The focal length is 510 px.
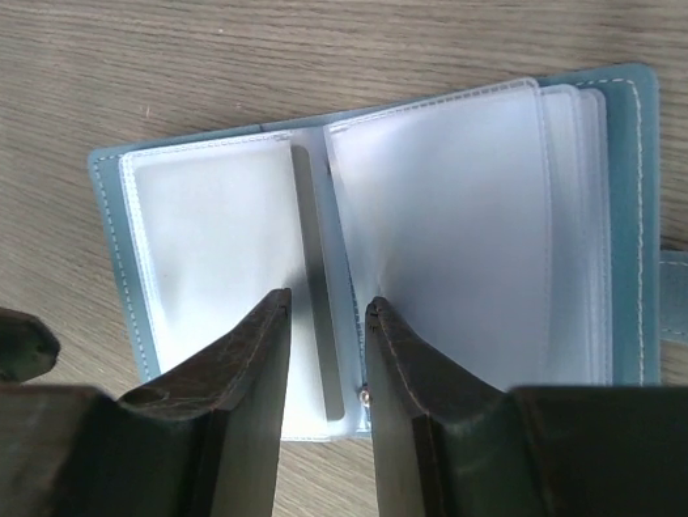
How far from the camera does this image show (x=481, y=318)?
13.0 cm

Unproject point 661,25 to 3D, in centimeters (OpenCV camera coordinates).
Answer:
(6.6, -4.8, 10.5)

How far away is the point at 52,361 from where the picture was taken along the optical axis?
0.446 ft

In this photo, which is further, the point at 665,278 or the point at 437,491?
the point at 665,278

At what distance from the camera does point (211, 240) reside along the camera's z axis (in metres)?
0.159

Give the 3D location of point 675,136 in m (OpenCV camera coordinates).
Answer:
(0.071, -0.026, 0.109)

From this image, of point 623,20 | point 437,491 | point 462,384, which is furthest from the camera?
point 623,20

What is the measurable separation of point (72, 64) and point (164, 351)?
0.120 meters

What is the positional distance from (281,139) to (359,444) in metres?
0.104

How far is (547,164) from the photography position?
11.5 centimetres

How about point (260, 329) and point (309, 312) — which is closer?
point (260, 329)

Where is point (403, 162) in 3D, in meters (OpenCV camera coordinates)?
(0.015, -0.024, 0.130)

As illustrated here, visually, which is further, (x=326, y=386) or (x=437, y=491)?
(x=326, y=386)

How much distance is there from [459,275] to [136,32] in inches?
5.54

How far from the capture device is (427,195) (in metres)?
0.129

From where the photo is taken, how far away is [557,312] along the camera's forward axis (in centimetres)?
12.2

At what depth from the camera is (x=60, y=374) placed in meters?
0.263

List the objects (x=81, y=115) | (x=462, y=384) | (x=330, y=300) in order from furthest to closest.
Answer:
(x=81, y=115) > (x=330, y=300) > (x=462, y=384)

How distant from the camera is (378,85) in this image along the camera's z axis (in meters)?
0.138

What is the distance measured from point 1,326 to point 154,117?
0.292ft

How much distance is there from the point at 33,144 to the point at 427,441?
0.775ft

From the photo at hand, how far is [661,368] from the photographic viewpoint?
121 mm

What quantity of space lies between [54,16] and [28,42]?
0.022 m
